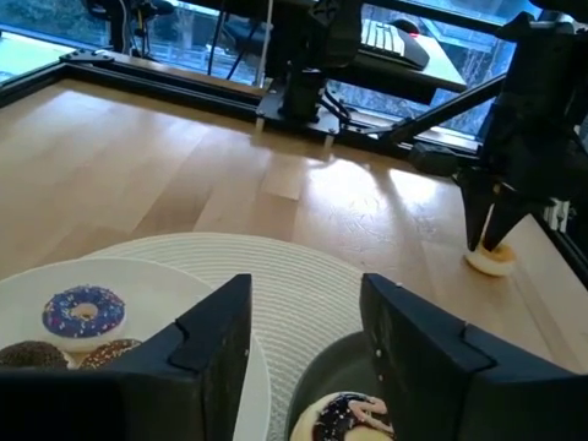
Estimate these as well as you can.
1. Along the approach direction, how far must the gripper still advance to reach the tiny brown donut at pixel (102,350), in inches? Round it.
The tiny brown donut at pixel (102,350) is 4 inches ahead.
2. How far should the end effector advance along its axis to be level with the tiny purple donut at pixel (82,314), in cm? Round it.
Roughly 11 centimetres ahead of the tips.
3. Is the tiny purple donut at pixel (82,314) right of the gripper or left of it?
That's left.
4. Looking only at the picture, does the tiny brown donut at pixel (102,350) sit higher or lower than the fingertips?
In the picture, the tiny brown donut at pixel (102,350) appears lower than the fingertips.
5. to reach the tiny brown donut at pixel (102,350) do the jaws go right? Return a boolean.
False
